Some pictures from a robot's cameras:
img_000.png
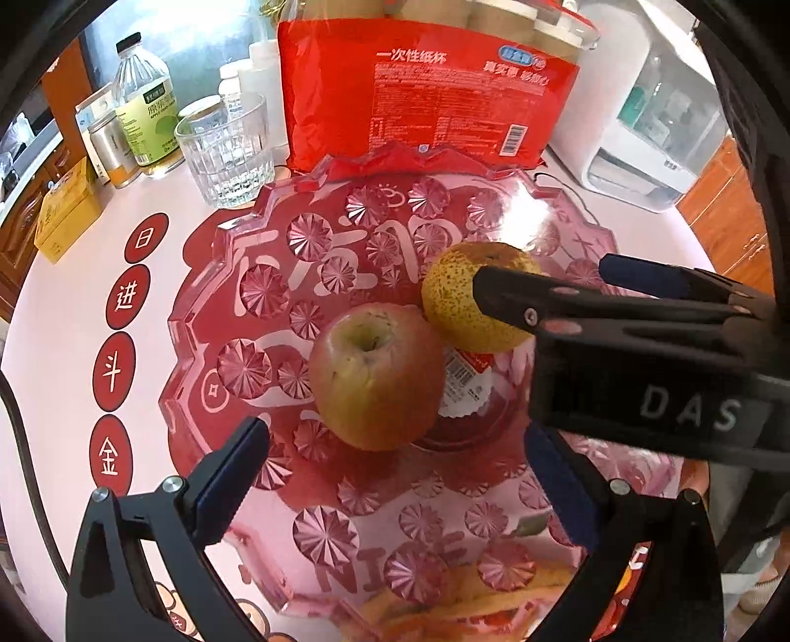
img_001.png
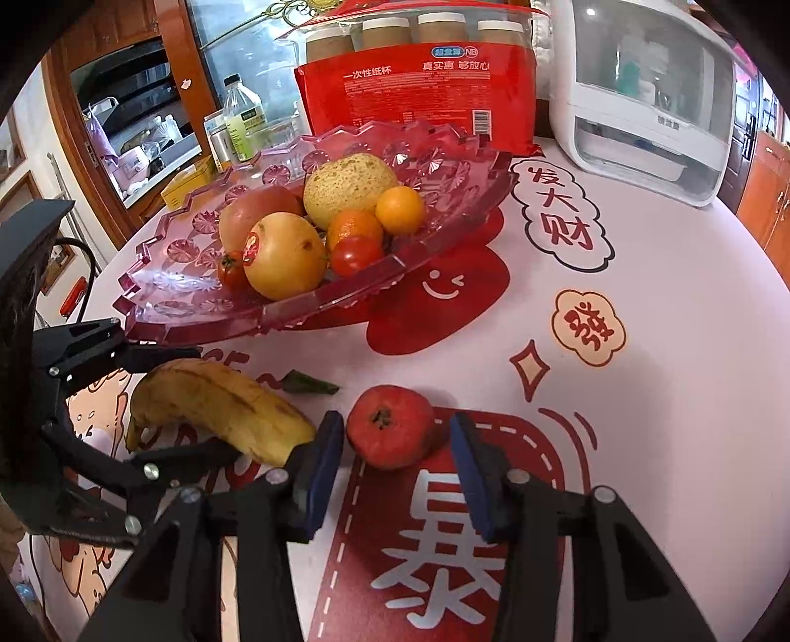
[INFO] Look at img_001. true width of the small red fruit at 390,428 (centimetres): 3
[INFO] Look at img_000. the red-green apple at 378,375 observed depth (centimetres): 12
